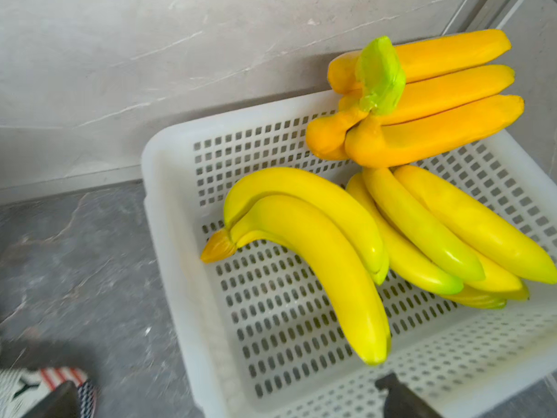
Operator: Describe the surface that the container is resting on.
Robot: It rests on a dark grey, marble-patterned surface next to a lighter grey tiled wall.
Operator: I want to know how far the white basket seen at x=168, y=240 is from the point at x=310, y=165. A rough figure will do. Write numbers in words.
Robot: one hundred ninety-seven millimetres
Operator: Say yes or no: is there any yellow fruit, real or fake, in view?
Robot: Yes, there is.
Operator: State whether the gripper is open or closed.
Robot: The gripper appears to be open, with its fingertips apart at the bottom of the view.
